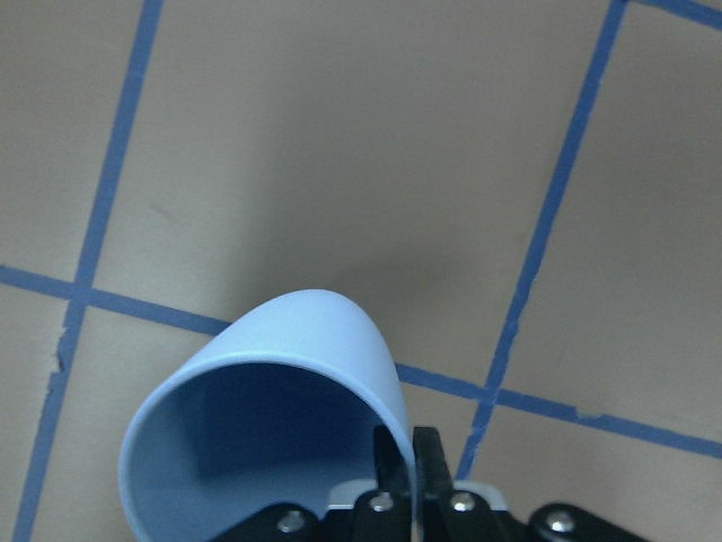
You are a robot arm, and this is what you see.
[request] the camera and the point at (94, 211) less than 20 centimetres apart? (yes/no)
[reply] no
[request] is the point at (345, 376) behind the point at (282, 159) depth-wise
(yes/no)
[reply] no
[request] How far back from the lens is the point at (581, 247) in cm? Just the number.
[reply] 30.3
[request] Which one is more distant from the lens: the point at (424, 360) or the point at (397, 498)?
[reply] point at (424, 360)
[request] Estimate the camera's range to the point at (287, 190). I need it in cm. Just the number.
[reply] 28.8
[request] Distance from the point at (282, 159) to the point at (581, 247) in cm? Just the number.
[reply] 17.8
